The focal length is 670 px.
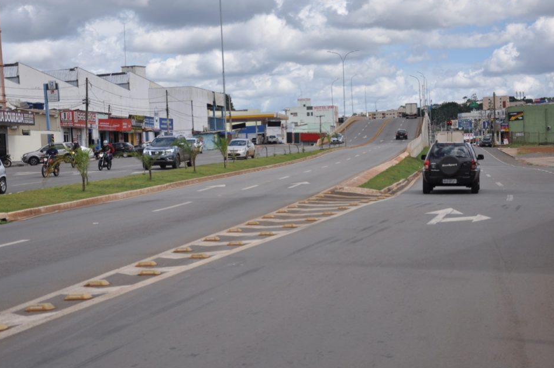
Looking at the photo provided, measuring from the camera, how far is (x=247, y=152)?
52.7 m

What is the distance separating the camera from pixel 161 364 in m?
5.45

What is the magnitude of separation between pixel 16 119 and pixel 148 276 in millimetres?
51318

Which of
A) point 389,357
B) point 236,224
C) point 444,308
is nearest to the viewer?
point 389,357

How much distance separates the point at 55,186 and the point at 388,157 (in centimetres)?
2938

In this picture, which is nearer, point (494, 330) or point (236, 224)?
point (494, 330)

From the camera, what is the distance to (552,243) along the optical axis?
11437mm

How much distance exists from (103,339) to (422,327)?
2.99 meters

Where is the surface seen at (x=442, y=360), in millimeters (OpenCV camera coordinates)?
(1343, 1429, 5444)

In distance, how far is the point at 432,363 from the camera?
5.36 m

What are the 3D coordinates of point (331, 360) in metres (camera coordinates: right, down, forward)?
(0.45, 1.43, 5.45)

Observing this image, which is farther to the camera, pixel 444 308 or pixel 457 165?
pixel 457 165

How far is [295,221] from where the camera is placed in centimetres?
1515

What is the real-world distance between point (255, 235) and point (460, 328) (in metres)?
7.02

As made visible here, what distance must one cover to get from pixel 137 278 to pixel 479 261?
194 inches

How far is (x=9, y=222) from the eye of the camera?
1762 cm

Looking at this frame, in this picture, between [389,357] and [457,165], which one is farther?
[457,165]

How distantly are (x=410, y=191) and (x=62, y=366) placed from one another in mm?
21277

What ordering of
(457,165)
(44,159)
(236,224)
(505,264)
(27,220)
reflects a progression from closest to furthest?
1. (505,264)
2. (236,224)
3. (27,220)
4. (457,165)
5. (44,159)

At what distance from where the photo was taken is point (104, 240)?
1296cm

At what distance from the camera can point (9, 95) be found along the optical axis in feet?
247

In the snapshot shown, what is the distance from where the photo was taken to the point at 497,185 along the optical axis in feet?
89.7

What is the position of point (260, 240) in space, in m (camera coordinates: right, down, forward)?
(-0.30, 1.03, 12.28)
